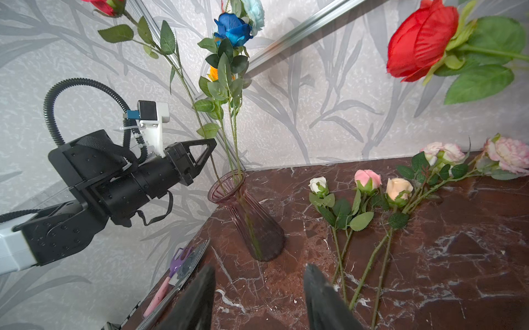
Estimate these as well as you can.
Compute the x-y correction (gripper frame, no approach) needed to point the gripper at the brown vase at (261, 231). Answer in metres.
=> right: 0.014 m / down: 0.241 m
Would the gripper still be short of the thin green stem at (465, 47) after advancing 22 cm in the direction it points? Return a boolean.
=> false
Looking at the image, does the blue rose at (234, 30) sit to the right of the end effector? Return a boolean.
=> false
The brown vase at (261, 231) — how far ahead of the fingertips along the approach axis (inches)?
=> 10.5 in
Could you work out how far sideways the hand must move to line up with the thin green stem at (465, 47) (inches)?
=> right: 8.6 in
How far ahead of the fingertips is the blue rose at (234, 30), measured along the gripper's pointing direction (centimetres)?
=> 33.7 cm
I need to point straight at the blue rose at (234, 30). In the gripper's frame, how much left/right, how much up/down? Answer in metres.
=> left: 0.037 m / up: 0.142 m
